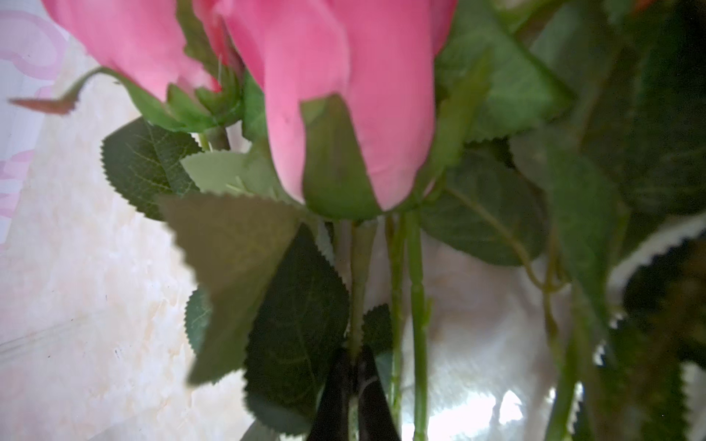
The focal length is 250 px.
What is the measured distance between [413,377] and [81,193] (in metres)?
0.301

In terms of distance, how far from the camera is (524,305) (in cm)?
8.6

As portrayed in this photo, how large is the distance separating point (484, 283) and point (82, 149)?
311 millimetres

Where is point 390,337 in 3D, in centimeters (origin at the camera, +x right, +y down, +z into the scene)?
(1.7, 4.7, 10.6)

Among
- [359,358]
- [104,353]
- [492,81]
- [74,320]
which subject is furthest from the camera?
[74,320]

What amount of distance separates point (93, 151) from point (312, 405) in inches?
10.23

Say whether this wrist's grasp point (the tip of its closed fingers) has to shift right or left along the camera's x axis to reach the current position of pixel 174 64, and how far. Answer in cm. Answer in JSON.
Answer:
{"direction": "left", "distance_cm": 5.0}

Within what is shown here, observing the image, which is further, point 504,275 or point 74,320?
point 74,320

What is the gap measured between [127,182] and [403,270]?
4.47 inches

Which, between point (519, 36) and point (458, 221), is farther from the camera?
point (458, 221)

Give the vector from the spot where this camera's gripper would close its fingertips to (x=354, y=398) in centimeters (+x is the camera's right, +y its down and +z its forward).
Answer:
(0.2, 0.0, -1.9)

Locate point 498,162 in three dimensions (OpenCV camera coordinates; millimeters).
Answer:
(44, -16, 73)

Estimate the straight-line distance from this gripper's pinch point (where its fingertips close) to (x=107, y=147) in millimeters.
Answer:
122

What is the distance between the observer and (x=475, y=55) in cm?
6.3

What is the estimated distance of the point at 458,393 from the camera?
9.9cm

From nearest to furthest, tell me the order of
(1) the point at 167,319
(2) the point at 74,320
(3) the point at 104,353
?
(1) the point at 167,319
(3) the point at 104,353
(2) the point at 74,320

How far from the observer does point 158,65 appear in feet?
0.234

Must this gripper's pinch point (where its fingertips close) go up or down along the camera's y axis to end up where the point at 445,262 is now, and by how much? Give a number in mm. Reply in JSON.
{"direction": "up", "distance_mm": 36}

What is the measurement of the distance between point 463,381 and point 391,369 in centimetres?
2.8

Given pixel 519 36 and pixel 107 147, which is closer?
pixel 519 36

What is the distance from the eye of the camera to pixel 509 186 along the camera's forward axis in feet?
0.241

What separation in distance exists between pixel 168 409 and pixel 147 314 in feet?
0.237

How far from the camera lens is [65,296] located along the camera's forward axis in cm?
25.6

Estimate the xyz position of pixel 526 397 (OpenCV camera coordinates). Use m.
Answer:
(0.063, 0.059, 0.089)

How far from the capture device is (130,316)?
8.04 inches

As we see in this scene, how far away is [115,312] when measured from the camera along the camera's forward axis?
0.703 feet

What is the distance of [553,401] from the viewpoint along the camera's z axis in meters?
0.083
